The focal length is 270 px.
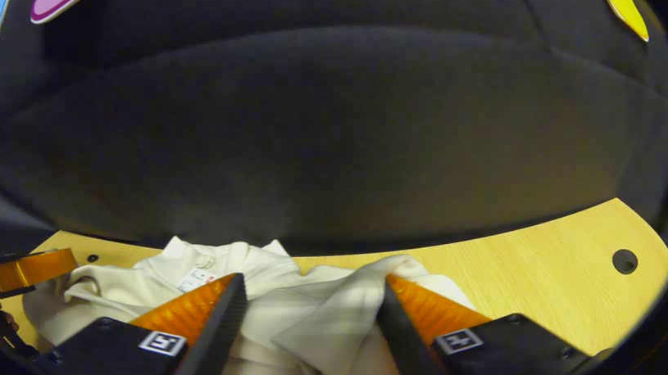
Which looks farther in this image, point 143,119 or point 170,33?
point 143,119

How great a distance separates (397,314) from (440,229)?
7.75 inches

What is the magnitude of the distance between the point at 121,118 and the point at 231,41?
0.132 meters

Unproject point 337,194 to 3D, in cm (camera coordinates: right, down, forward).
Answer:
(0.3, 0.7, 23.5)

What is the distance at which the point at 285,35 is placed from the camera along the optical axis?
5.29 inches

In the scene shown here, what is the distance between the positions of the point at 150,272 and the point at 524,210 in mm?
474

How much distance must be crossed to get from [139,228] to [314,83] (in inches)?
12.95

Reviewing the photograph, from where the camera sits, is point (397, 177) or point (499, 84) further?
point (397, 177)

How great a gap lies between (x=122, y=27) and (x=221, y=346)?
0.760 feet

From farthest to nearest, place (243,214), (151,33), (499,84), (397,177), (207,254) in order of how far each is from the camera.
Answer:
(207,254)
(243,214)
(397,177)
(499,84)
(151,33)

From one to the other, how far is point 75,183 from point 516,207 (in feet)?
1.892

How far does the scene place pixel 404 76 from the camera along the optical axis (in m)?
0.157

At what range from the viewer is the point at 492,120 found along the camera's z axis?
0.590ft

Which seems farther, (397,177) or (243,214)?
(243,214)

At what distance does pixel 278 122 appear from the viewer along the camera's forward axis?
180 millimetres

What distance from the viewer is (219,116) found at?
0.174m

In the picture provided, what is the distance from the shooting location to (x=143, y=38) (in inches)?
4.66

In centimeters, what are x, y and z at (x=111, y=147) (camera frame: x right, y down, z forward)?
(-22.0, -4.0, 19.1)

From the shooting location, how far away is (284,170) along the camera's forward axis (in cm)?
21.4

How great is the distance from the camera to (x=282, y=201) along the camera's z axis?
0.243 metres

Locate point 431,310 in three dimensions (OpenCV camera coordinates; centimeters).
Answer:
(4.5, 6.3, 10.1)

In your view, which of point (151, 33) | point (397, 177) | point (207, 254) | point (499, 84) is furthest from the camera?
point (207, 254)

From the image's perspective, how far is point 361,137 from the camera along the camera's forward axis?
0.630 ft
